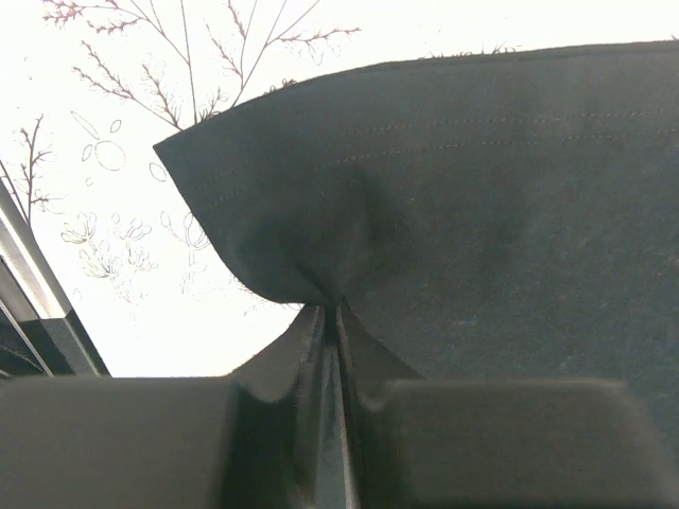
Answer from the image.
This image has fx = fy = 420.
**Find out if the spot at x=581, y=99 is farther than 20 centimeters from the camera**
nope

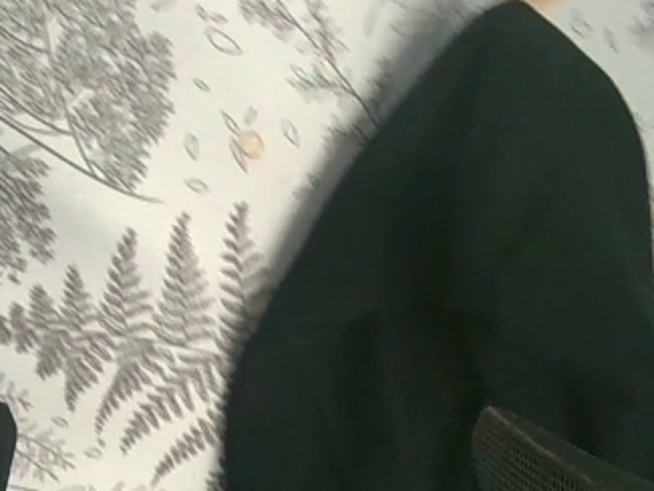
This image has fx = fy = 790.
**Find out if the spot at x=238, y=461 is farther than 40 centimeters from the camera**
nope

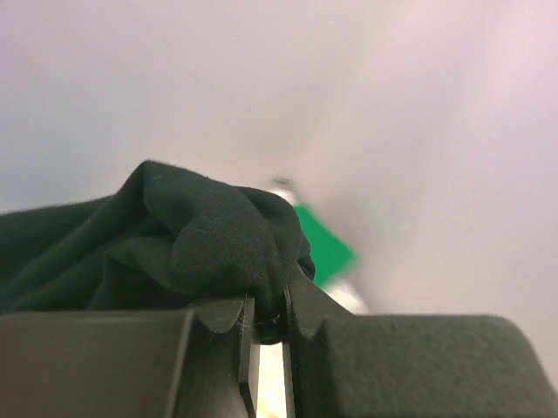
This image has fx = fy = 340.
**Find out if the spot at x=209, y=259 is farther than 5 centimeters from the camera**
yep

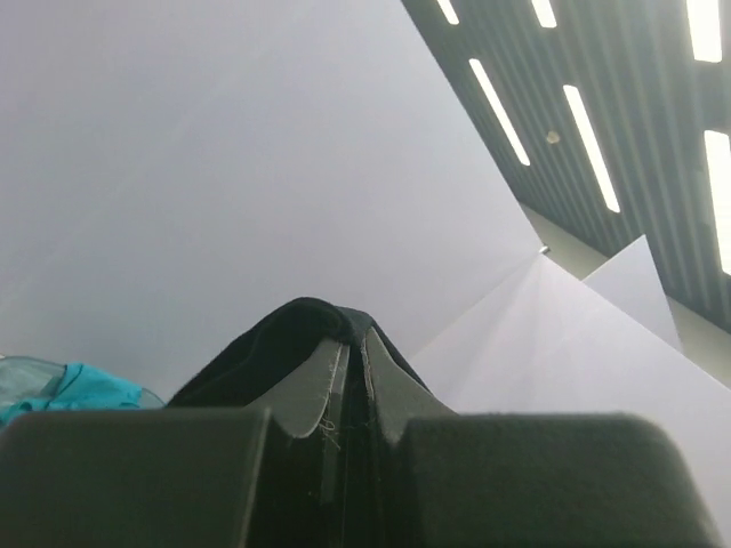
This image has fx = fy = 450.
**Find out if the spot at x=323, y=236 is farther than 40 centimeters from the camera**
yep

